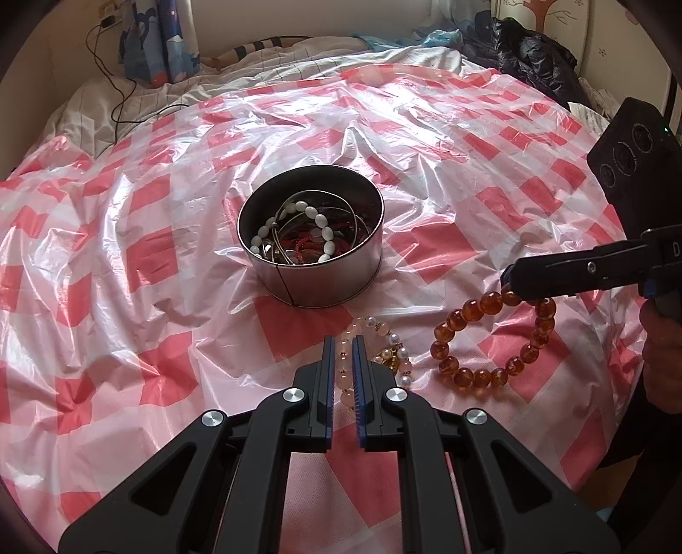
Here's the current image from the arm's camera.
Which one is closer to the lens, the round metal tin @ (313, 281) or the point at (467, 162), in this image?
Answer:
the round metal tin @ (313, 281)
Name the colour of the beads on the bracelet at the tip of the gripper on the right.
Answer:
The beads are a translucent amber-brown.
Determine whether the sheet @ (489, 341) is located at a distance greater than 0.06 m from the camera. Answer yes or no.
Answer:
yes
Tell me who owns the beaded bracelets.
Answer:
I can't tell from the photo who owns the bracelets.
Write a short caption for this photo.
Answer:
Robot grippers reach toward beaded bracelets beside a round metal tin on a checked plastic cover.
